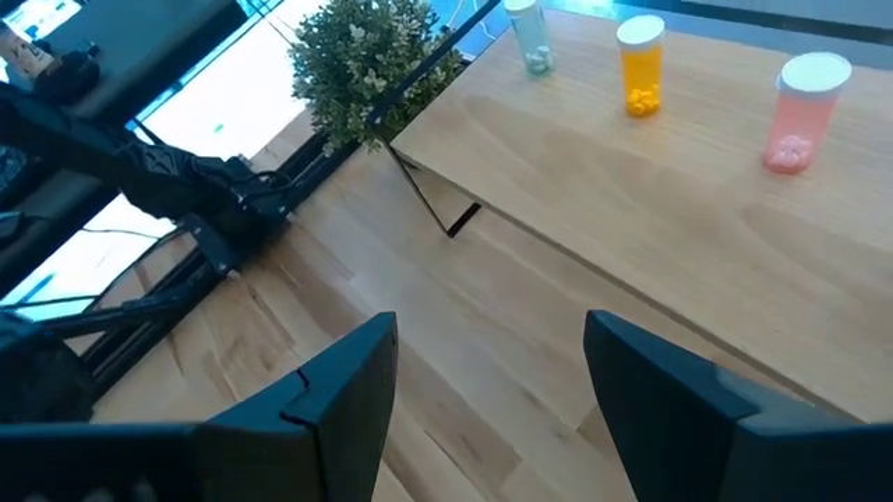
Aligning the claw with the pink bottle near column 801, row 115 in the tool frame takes 158 millimeters right and 41 millimeters up.
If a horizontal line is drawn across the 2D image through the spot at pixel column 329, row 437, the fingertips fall above it.
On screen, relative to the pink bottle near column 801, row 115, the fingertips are lower.
